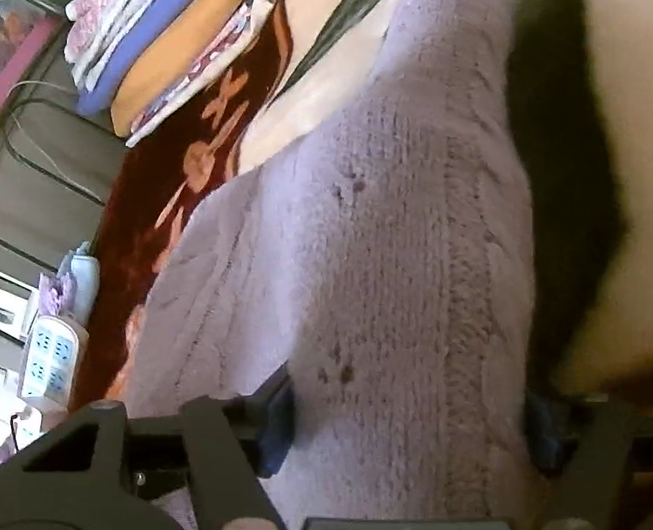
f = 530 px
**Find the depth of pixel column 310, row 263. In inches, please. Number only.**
5.1

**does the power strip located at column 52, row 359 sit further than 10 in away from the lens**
Yes.

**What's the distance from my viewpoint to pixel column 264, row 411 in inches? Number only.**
4.0

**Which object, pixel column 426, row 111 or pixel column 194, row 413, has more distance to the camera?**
pixel column 426, row 111

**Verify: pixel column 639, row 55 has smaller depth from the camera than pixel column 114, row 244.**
Yes.

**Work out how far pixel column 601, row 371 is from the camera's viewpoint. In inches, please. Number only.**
5.5

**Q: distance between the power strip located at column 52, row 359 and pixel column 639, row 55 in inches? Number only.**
28.4

